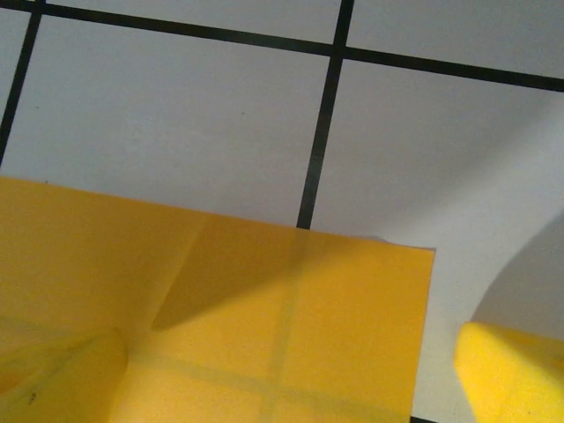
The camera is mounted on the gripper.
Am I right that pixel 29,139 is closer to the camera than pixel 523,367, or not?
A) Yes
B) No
B
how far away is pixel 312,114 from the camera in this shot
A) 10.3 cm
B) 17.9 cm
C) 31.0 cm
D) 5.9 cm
A
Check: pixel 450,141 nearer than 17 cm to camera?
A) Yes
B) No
A
